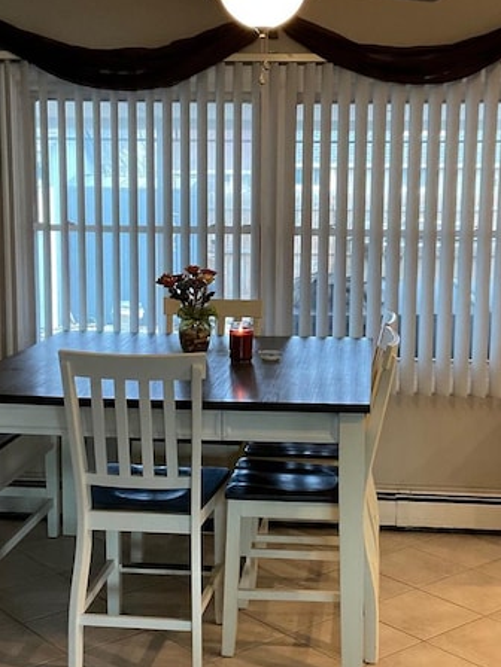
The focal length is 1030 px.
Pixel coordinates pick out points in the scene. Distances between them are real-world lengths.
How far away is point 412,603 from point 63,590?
4.33 feet

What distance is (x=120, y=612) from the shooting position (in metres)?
3.61

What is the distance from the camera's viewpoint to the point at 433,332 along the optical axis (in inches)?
177

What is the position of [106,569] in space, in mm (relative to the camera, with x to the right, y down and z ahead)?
(-489, 804, 3489)

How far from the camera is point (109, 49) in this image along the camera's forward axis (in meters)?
4.41

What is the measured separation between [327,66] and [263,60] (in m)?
0.27

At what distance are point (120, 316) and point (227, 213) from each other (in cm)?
67

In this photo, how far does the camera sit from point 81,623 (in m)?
3.17

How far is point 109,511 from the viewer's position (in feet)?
10.4

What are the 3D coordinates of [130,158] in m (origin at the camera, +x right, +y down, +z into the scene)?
(-0.52, -0.77, 4.49)

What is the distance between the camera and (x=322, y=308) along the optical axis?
4505 mm

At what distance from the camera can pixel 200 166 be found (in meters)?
4.46

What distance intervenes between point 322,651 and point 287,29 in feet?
8.29

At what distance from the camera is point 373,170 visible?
441cm

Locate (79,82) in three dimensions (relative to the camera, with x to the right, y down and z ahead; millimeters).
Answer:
(-726, -1068, 4375)

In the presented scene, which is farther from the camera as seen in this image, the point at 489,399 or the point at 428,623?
the point at 489,399

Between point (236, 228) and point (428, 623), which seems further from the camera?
point (236, 228)

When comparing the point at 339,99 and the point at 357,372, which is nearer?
the point at 357,372

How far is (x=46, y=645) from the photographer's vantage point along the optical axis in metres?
3.43

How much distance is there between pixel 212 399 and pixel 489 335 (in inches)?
71.7

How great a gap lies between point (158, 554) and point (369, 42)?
2347 mm
